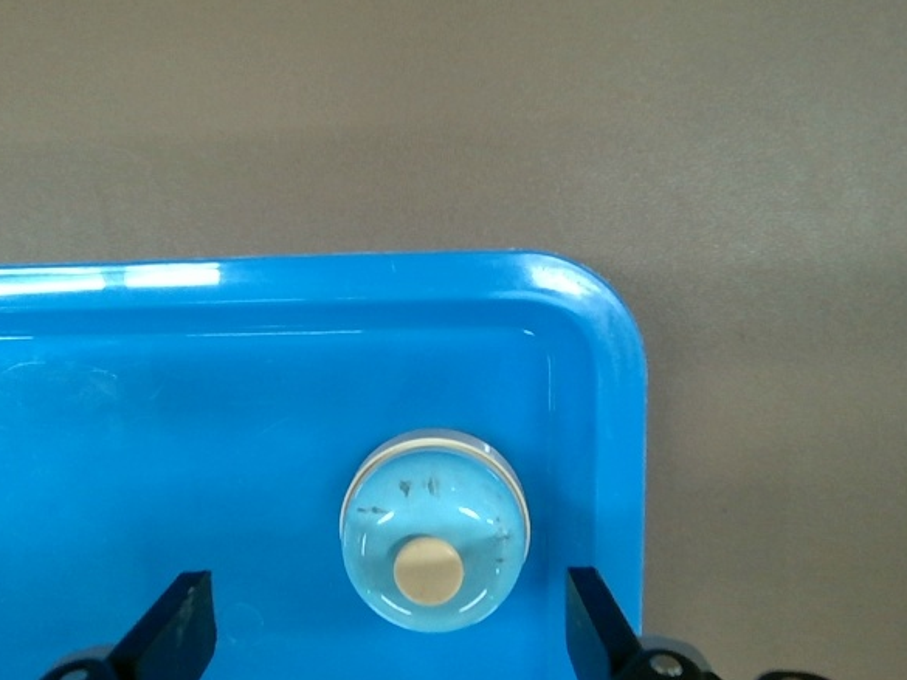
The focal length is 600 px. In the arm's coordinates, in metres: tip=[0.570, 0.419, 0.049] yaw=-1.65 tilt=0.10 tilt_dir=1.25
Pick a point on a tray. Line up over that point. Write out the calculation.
Tray: at (143, 422)
Going straight down, the gripper lands at: (393, 567)
Error right in the image ≈ -0.097 m
Error up in the image ≈ 0.034 m
Image right, in the arm's axes = (cos(yaw), sin(yaw)) = (cos(-1.65), sin(-1.65)) = (-0.079, -0.997)
Image up, in the arm's axes = (-sin(yaw), cos(yaw)) = (0.997, -0.079)
Move = error right * image right + error up * image up = -0.097 * (-0.079, -0.997) + 0.034 * (0.997, -0.079) = (0.042, 0.094) m
Target = tip + move = (0.570, 0.419) + (0.042, 0.094) = (0.612, 0.513) m
Length of the move = sqrt(0.042^2 + 0.094^2) = 0.103 m
Lined up before moving (within 0.02 m)? 0.103 >= 0.02, so no
